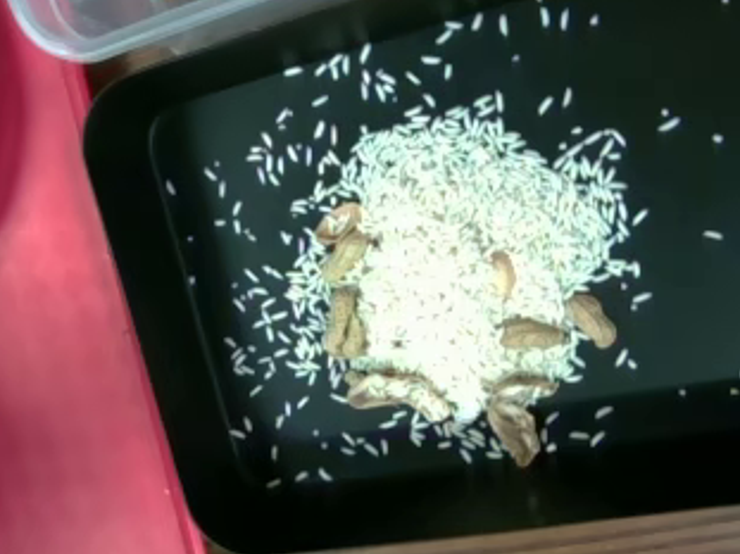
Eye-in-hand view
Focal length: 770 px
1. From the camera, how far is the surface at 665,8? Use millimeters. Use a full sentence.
The range from the camera to the surface at 665,8 is 276 millimeters.
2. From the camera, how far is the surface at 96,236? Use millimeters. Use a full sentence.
The range from the camera to the surface at 96,236 is 313 millimeters.
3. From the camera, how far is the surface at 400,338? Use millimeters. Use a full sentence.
The range from the camera to the surface at 400,338 is 302 millimeters.
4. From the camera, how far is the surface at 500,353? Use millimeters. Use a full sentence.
The range from the camera to the surface at 500,353 is 300 millimeters.
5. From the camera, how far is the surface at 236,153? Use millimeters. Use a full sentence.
The range from the camera to the surface at 236,153 is 299 millimeters.
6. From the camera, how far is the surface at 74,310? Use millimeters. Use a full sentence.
The range from the camera to the surface at 74,310 is 320 millimeters.
